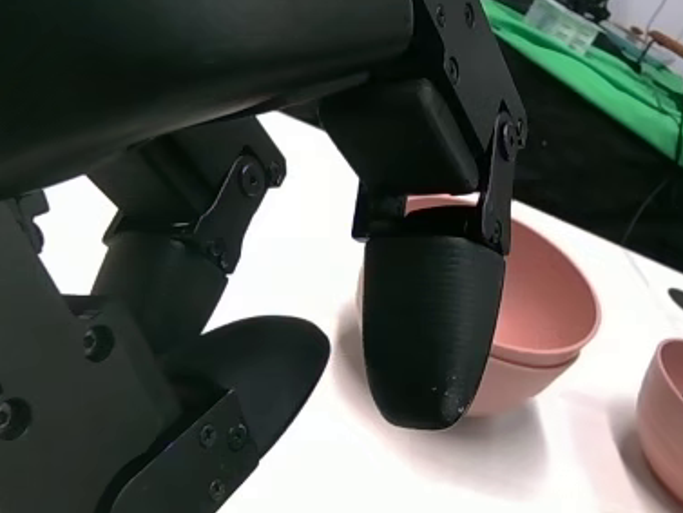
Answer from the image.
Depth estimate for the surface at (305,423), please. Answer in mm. Approximately 307 millimetres.
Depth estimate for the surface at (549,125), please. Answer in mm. Approximately 974 millimetres.
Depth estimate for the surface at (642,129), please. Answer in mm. Approximately 986 millimetres.
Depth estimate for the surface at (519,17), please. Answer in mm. Approximately 1047 millimetres.
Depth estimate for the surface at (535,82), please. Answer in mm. Approximately 945 millimetres.
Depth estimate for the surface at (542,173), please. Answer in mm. Approximately 1006 millimetres.
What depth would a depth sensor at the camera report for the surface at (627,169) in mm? Approximately 1013 millimetres.
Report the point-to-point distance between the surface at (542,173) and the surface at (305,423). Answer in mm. Approximately 786 millimetres.
